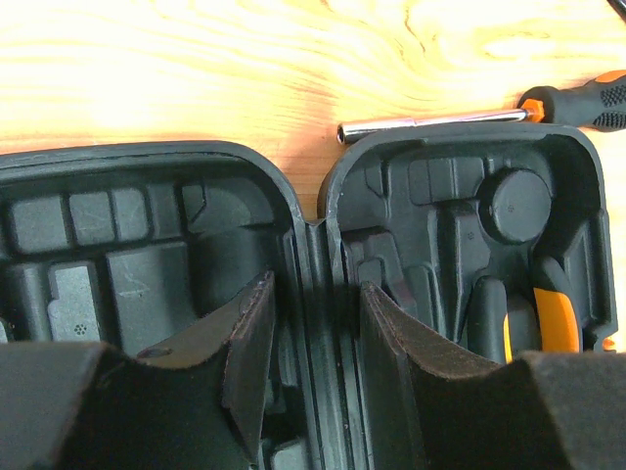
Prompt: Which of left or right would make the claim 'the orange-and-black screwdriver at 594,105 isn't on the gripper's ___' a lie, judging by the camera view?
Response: right

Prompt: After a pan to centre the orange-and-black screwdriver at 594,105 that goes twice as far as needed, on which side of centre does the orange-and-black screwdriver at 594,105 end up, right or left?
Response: left

